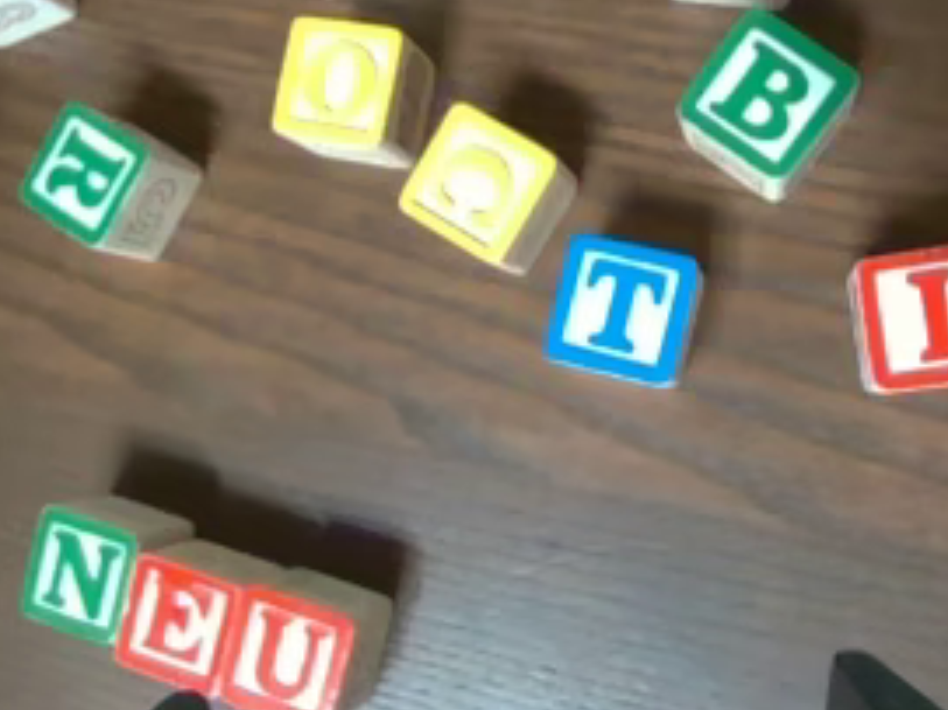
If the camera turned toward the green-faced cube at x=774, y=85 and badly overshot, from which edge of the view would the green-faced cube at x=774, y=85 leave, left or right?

Left

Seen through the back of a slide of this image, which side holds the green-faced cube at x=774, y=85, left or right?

Left

